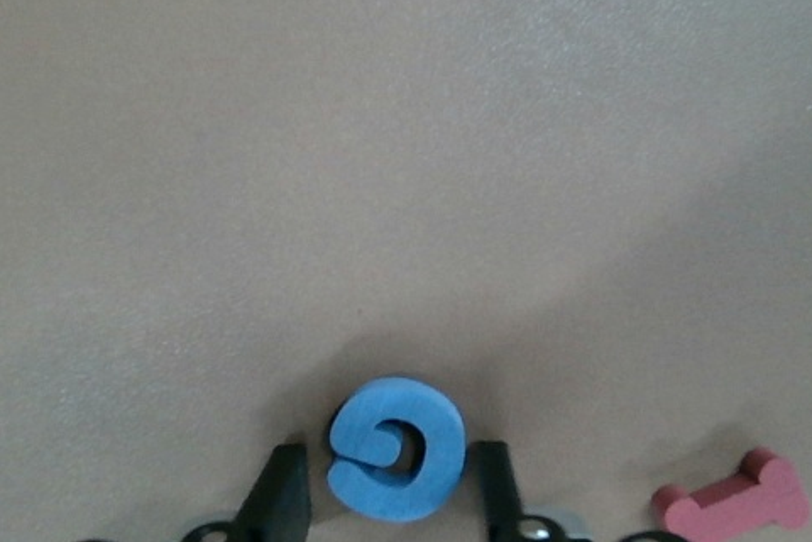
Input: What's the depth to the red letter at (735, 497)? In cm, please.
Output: 15 centimeters.
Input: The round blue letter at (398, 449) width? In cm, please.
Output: 3 centimeters.
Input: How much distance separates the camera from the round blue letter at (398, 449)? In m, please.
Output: 0.15 meters.
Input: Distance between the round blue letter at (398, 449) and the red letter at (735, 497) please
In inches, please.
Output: 3 inches.
